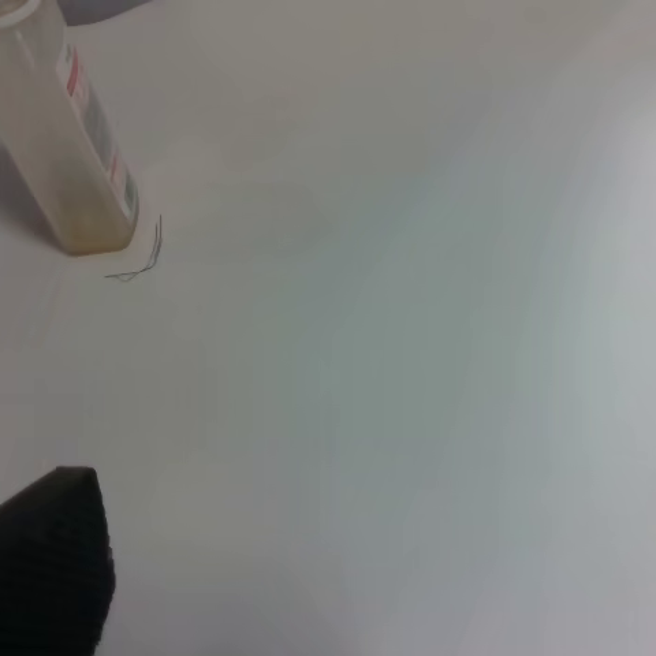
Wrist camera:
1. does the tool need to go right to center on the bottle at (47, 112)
no
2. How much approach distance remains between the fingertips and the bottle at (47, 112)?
30.9 centimetres
